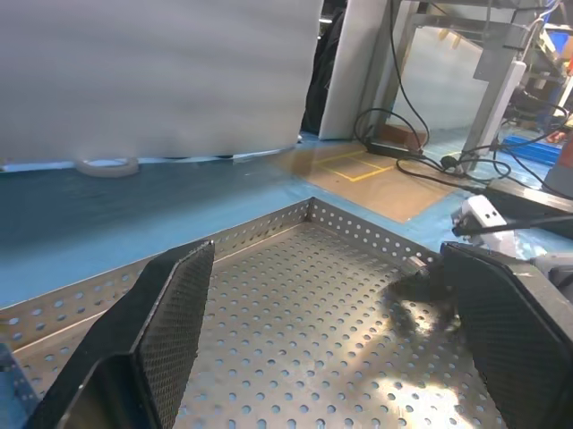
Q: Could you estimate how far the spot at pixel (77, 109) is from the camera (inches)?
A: 20.4in.
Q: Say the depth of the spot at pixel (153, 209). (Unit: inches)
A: 19.2in.
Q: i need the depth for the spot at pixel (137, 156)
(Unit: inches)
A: 24.3in.
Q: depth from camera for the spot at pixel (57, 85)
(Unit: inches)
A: 19.1in.
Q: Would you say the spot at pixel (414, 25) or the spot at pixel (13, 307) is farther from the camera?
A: The spot at pixel (414, 25).
